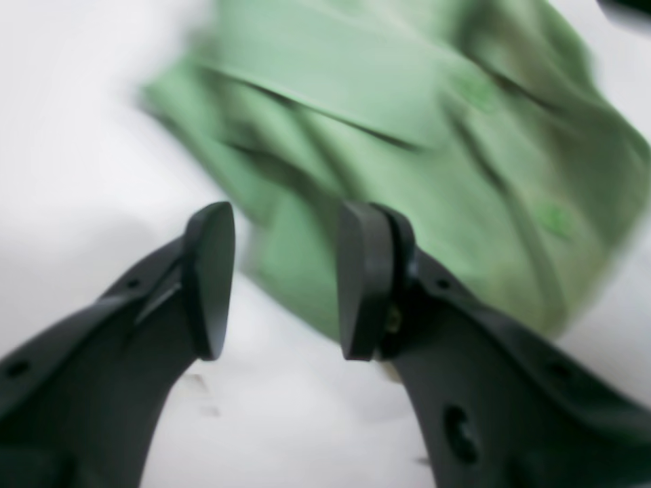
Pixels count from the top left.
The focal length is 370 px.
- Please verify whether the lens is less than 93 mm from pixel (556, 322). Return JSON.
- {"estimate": false}
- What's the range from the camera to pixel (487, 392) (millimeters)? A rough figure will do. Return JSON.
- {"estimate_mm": 67}
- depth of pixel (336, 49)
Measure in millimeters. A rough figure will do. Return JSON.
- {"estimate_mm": 198}
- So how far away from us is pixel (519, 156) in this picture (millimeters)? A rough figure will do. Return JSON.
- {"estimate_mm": 212}
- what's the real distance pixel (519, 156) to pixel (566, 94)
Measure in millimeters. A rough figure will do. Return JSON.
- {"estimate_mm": 42}
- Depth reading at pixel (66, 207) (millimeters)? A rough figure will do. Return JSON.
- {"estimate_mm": 188}
